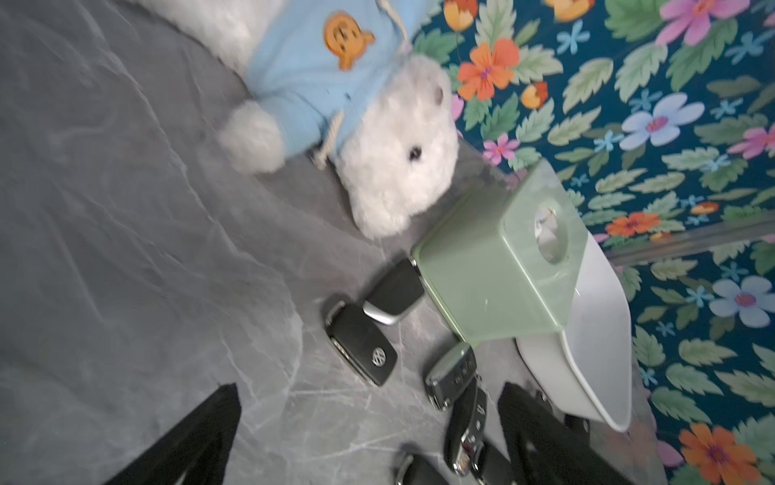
The straight-line distance between the gripper tips and the round silver badge @ column 378, row 356 is 4.9 in.
Along the gripper's pointing direction, the black car key @ column 359, row 340 lies ahead of the fingertips by 3.7 in.
The lateral correction needed for the black car key @ column 359, row 340 is to the left.
